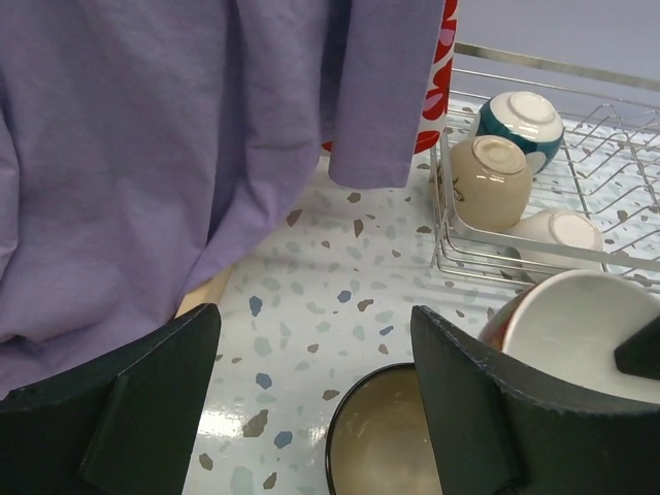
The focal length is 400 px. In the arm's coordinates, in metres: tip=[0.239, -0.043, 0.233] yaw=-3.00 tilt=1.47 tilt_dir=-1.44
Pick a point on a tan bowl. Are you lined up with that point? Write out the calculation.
Tan bowl: at (378, 451)
Going straight down, the gripper lands at: (291, 439)
Offset right in the image: about 0.062 m
Offset up in the image: about -0.016 m
Image right, in the arm's axes = (cos(yaw), sin(yaw)) = (cos(-3.00), sin(-3.00)) = (-0.990, -0.141)
Image up, in the arm's axes = (-sin(yaw), cos(yaw)) = (0.141, -0.990)
Move = offset right * image right + offset up * image up = 0.062 * (-0.990, -0.141) + (-0.016) * (0.141, -0.990) = (-0.064, 0.007) m
Goal = tip + move = (0.239, -0.043) + (-0.064, 0.007) = (0.175, -0.036) m
Length of the move = sqrt((-0.064)^2 + 0.007^2) = 0.064 m
Lined up (within 0.02 m)? 0.064 >= 0.02, so no
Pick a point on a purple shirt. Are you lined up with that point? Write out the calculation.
Purple shirt: at (166, 123)
Going straight down, the gripper lands at: (291, 439)
Offset right in the image: about -0.096 m
Offset up in the image: about 0.148 m
Image right, in the arm's axes = (cos(yaw), sin(yaw)) = (cos(-3.00), sin(-3.00)) = (-0.990, -0.141)
Image up, in the arm's axes = (-sin(yaw), cos(yaw)) = (0.141, -0.990)
Move = offset right * image right + offset up * image up = -0.096 * (-0.990, -0.141) + 0.148 * (0.141, -0.990) = (0.116, -0.133) m
Goal = tip + move = (0.239, -0.043) + (0.116, -0.133) = (0.355, -0.176) m
Length of the move = sqrt(0.116^2 + (-0.133)^2) = 0.176 m
Lined up (within 0.02 m)? 0.176 >= 0.02, so no
